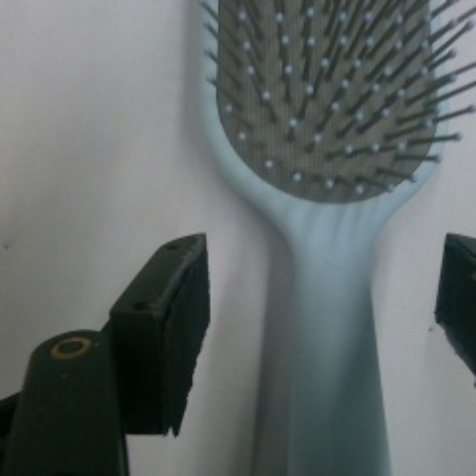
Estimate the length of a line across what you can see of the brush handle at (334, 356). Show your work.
Physical span ≈ 1.8 cm
Endpoints: (294, 356), (377, 356)
Span in pixels = 377 - 294 = 83 px
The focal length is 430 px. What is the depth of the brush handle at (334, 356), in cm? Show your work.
Depth = focal length * physical span / span in pixels = 430 * 1.8 / 83 = 9.3 cm
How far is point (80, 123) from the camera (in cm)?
12.8
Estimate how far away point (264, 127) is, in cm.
10.0
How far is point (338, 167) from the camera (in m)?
0.099
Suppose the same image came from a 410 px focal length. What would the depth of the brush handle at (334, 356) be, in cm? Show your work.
Depth = focal length * physical span / span in pixels = 410 * 1.8 / 83 = 8.9 cm
